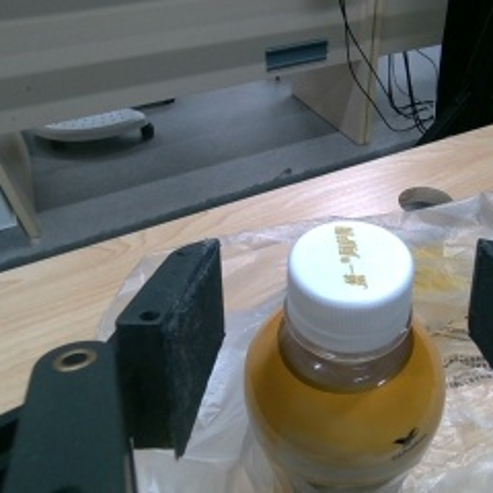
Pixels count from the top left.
(1) Trimming the image upward from its lower edge, which of the white cap at x=350, y=261 or the bottle at x=344, y=364 is the last to be trimmed off?
Solution: the white cap
(2) Sweeping your eyes across from the right edge, would the bottle at x=344, y=364 be seen before or after the midpoint?
Solution: before
